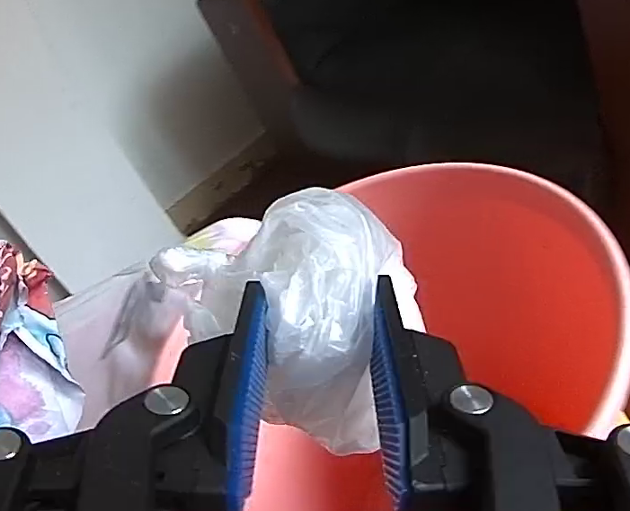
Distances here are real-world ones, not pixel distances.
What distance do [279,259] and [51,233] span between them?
1038 mm

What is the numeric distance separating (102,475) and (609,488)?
0.072m

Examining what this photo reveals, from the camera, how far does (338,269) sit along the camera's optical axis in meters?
0.118

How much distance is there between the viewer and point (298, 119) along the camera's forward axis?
2.935 feet

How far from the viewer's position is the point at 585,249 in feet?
0.737

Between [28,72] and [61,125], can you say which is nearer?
[28,72]

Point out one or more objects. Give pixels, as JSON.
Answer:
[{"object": "crumpled clear plastic bag", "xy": [323, 280]}]

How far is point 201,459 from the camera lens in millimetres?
79

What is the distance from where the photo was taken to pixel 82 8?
1100 mm

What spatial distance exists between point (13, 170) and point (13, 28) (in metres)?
0.268

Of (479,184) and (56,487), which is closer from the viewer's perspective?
(56,487)

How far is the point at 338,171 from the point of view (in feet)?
2.868

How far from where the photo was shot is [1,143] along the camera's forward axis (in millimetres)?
906

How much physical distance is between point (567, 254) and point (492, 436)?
7.64 inches

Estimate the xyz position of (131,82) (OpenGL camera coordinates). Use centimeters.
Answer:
(-44.7, 40.7, -124.0)

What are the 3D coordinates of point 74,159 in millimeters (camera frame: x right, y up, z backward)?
(-471, 174, -999)

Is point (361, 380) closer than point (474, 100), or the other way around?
point (361, 380)

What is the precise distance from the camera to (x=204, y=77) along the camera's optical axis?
134.1cm
